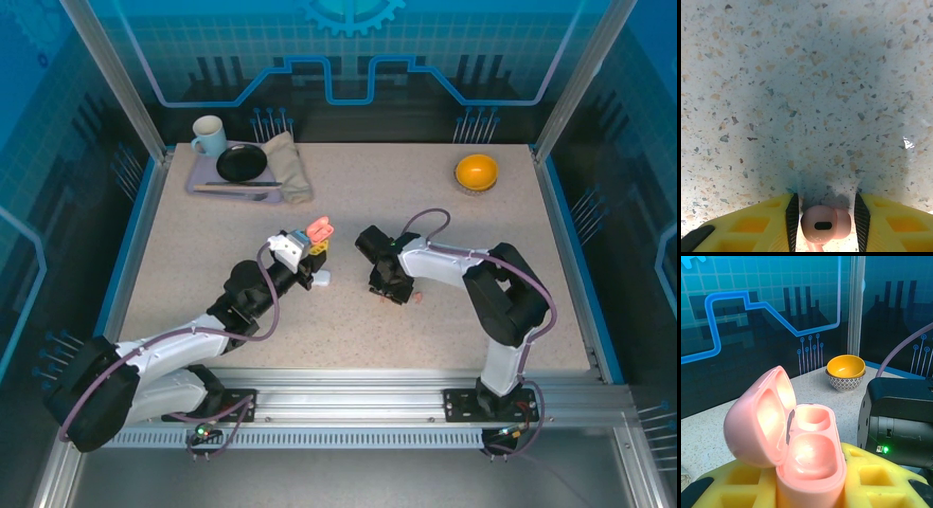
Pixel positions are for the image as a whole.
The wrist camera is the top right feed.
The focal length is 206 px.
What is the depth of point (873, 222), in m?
0.064
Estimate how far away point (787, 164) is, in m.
0.088
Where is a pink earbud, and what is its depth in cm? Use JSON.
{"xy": [823, 223], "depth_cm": 8.4}
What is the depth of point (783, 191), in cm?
9.3
